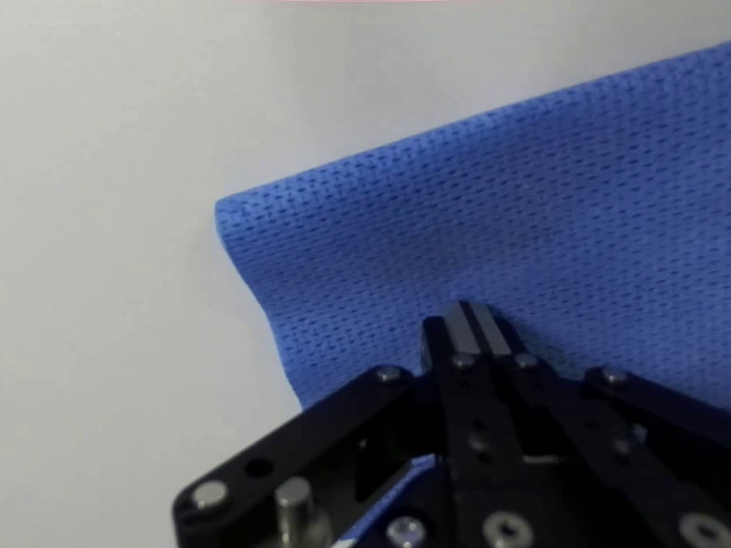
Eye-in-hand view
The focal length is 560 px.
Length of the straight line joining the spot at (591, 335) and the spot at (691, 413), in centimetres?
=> My estimate is 6.0 centimetres.
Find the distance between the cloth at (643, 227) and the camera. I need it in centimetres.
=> Close to 15.6 centimetres.
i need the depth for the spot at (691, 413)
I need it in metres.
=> I'd say 0.113 metres.
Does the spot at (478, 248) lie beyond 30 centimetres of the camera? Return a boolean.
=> false
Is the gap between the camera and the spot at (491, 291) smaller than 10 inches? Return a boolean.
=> true
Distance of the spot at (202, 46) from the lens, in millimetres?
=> 156 millimetres.
